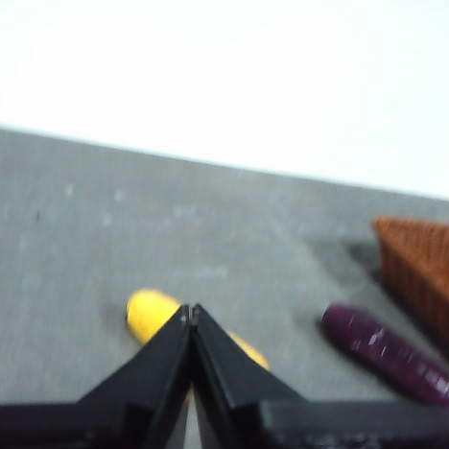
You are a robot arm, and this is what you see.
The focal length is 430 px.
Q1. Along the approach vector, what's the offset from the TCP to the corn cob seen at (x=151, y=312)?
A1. approximately 186 millimetres

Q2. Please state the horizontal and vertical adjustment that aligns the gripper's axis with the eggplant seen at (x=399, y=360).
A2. 175 millimetres right, then 158 millimetres down

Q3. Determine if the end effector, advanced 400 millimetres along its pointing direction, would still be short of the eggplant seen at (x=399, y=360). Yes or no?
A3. no

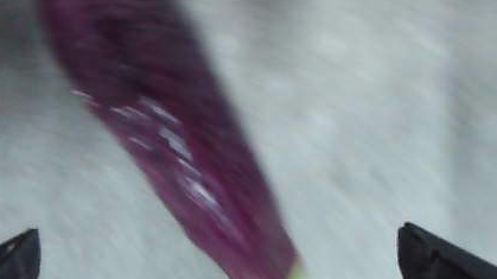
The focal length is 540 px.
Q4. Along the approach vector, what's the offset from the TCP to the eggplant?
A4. approximately 54 millimetres

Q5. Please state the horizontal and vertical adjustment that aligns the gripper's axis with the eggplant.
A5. 17 millimetres left, then 11 millimetres up

